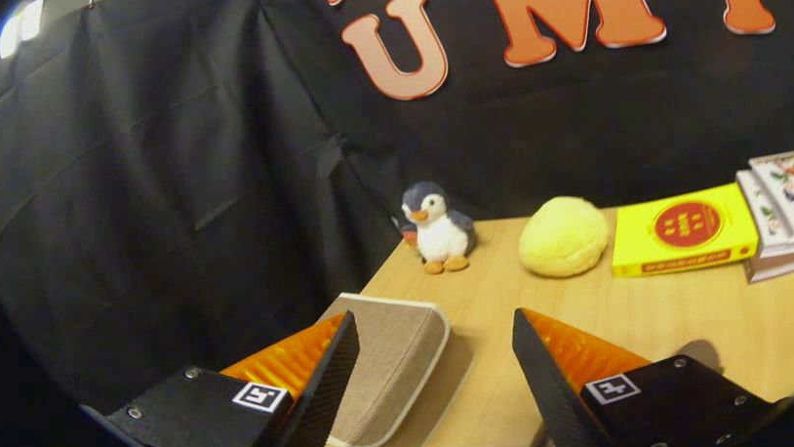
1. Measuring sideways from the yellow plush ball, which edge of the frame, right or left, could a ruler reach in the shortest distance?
Right
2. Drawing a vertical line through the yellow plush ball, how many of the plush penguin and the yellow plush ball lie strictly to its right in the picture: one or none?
None
